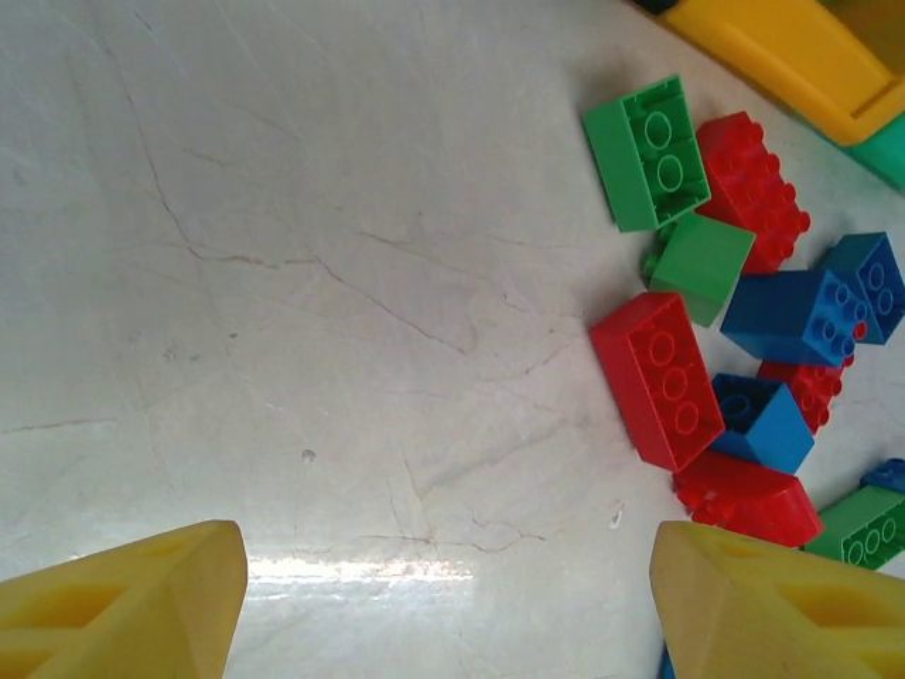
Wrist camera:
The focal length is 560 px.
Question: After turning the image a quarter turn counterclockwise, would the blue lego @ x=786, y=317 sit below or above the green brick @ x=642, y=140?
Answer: above

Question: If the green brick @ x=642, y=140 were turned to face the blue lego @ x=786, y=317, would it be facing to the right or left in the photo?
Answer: right

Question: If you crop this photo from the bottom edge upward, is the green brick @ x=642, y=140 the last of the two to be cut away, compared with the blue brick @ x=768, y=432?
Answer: yes

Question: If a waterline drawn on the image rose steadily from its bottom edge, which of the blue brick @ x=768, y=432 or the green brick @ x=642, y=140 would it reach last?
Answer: the green brick

